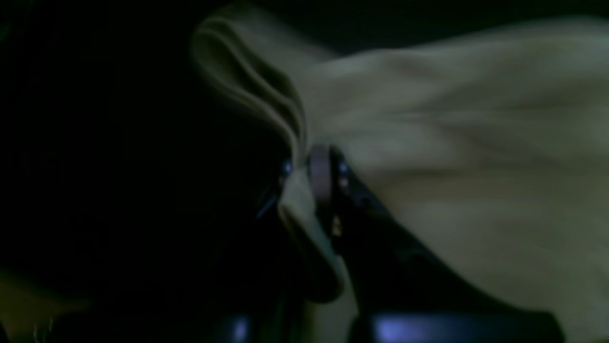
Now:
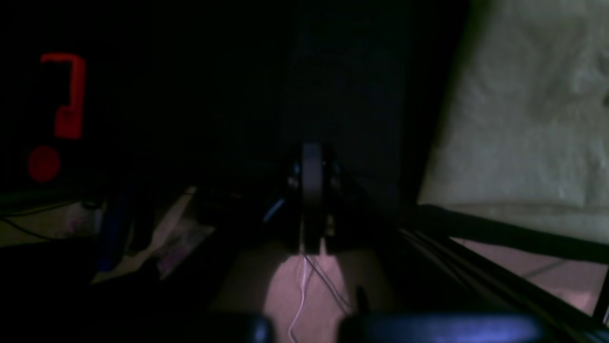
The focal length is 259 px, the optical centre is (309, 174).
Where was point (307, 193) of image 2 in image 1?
moved
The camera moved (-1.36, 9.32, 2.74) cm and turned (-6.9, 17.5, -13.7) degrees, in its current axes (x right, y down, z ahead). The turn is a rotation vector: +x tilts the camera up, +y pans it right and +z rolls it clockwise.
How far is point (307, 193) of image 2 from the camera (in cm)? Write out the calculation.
In image 1: it moved, so can't triangulate
Depth by eye ≈ 9.4 cm
